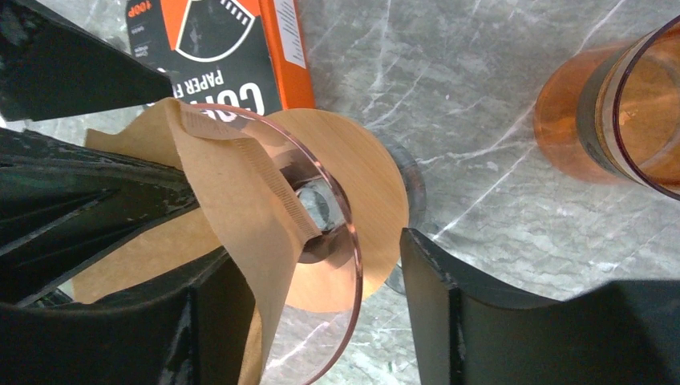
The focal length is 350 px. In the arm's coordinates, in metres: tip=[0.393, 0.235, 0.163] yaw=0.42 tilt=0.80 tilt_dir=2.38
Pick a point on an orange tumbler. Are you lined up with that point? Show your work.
Orange tumbler: pixel (609, 120)
Going straight down, the gripper lands at: (365, 214)
Error right in the image ≈ 0.101 m
Error up in the image ≈ 0.048 m
Image right, in the arm's axes = (cos(yaw), sin(yaw)) = (cos(0.42), sin(0.42)) = (0.913, 0.408)
Image up, in the arm's axes = (-sin(yaw), cos(yaw)) = (-0.408, 0.913)
Move = error right · image right + error up · image up = 0.101 · (0.913, 0.408) + 0.048 · (-0.408, 0.913) = (0.073, 0.085) m
Goal = tip + move = (0.393, 0.235) + (0.073, 0.085) = (0.466, 0.320) m
Length of the move = √(0.073² + 0.085²) = 0.112 m
Lined up (within 0.02 m)? 0.112 ≥ 0.02, so no
